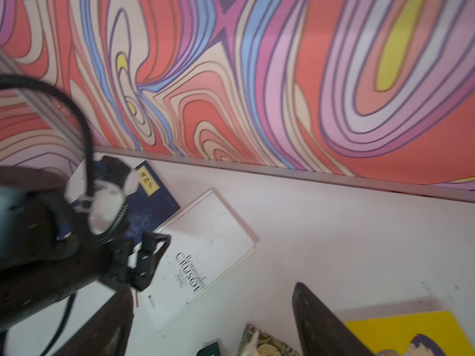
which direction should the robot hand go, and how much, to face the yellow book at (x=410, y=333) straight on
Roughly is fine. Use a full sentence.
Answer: Move 272 millimeters to the right and 217 millimeters down to align with the yellow book at (x=410, y=333).
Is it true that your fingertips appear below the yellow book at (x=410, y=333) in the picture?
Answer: No.
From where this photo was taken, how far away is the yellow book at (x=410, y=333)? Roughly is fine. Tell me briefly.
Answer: The camera is 282 millimeters from the yellow book at (x=410, y=333).
